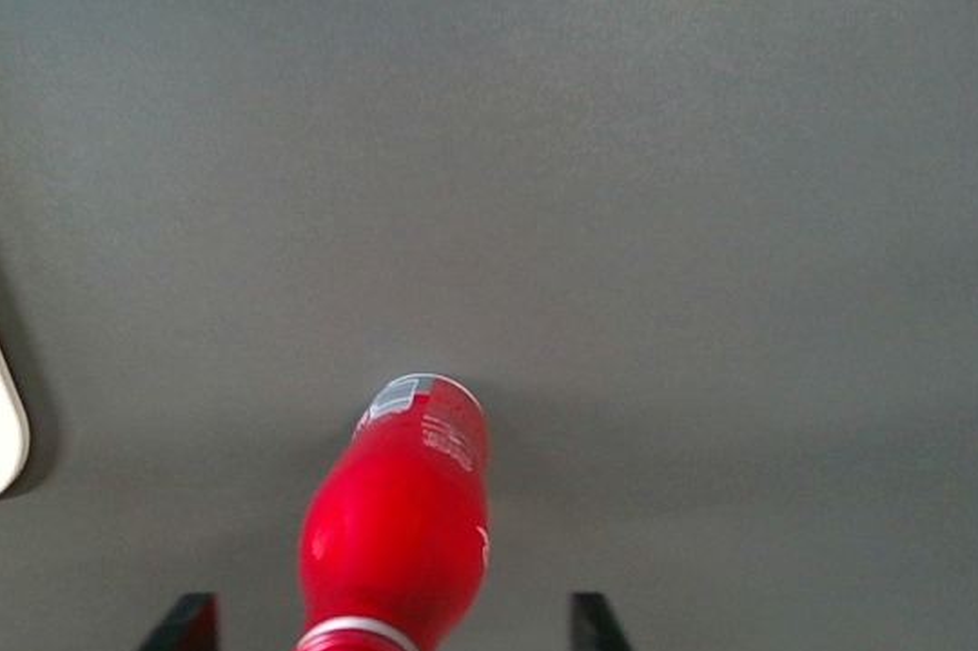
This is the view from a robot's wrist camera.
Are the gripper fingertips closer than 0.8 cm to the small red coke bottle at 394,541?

no

